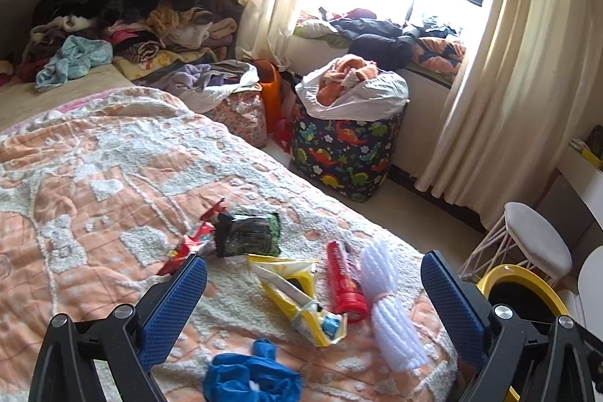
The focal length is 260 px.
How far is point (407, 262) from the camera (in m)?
0.325
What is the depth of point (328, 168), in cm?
121.9
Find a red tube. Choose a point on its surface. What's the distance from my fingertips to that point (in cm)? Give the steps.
Where the fingertips would meet: at (309, 254), depth ≈ 13.1 cm
Red tube: at (347, 294), depth ≈ 23.3 cm
Ahead = object depth - fingertip depth = 23.3 - 13.1 = 10.2 cm
Right of the fingertips ≈ 3.6 cm
Down from the fingertips ≈ 6.8 cm
Straight-line distance = √(ahead² + right² + down²) = √(10.2² + 3.6² + 6.8²) = 12.8 cm
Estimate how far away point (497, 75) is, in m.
0.892
